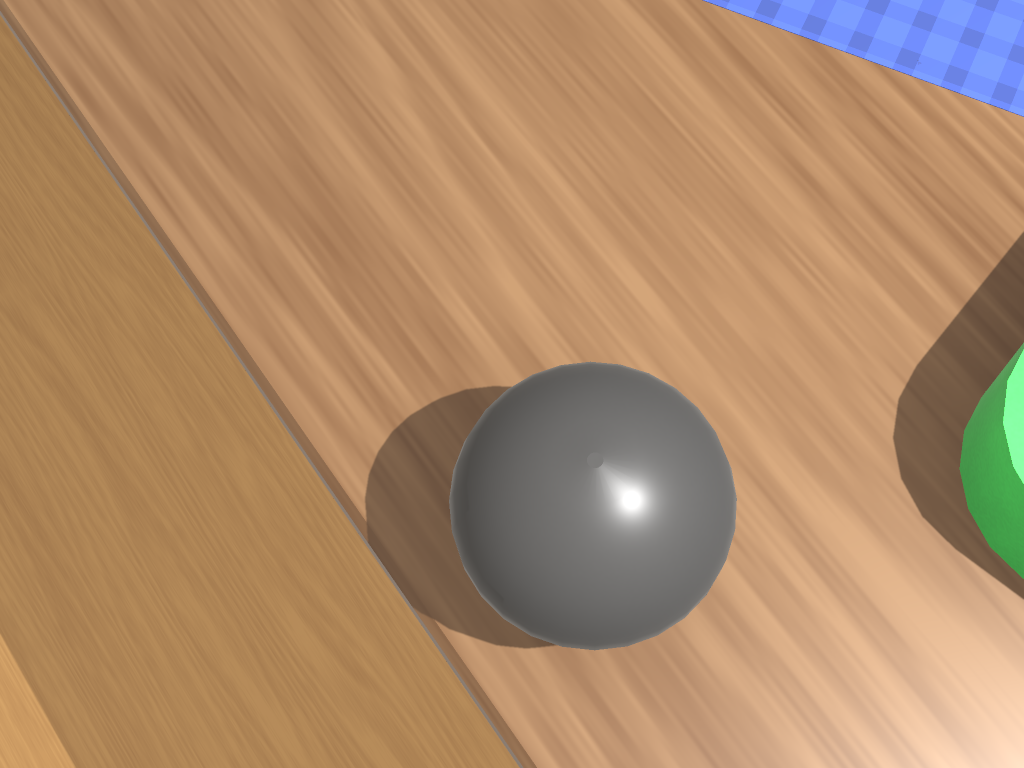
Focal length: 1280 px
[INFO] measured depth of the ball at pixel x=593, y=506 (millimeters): 201
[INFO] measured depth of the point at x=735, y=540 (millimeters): 248
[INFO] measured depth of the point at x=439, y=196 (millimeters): 279
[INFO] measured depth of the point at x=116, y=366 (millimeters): 994
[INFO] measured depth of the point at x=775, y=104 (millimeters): 284
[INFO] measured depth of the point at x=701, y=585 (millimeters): 213
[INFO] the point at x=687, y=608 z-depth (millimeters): 215
